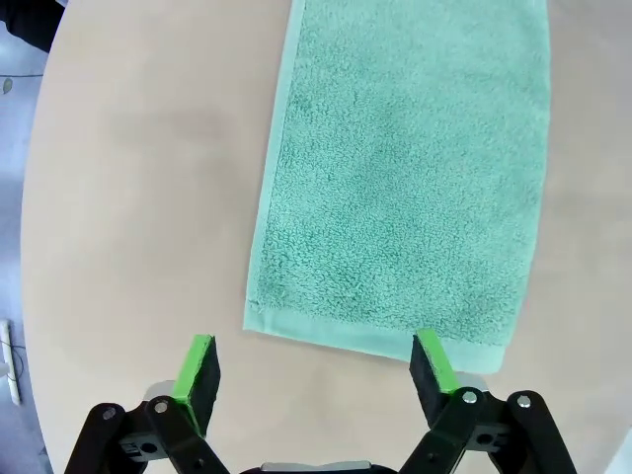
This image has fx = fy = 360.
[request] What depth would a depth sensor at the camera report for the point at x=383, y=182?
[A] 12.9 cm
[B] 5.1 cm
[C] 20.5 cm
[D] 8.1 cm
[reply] C
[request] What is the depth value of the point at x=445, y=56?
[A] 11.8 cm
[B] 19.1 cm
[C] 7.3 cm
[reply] B
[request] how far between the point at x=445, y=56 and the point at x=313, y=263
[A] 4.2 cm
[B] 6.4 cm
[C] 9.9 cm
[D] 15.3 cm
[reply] D
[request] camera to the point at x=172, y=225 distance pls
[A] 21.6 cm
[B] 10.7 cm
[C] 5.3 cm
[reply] A
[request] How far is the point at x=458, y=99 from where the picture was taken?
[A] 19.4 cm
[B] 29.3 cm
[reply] A
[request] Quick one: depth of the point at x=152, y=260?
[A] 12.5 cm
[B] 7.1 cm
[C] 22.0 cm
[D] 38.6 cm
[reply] C
